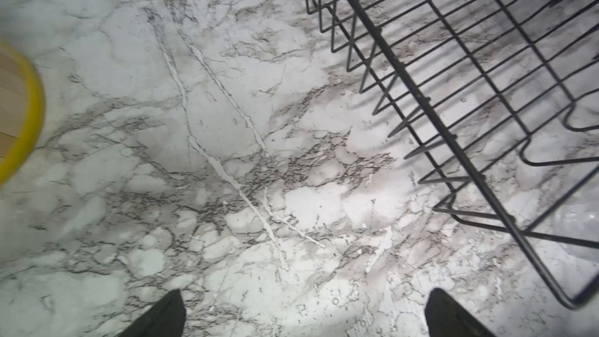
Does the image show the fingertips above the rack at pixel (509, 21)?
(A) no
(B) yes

A

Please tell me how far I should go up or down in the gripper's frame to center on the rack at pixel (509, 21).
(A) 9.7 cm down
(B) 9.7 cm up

B

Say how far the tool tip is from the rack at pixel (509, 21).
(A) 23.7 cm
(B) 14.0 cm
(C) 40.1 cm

C

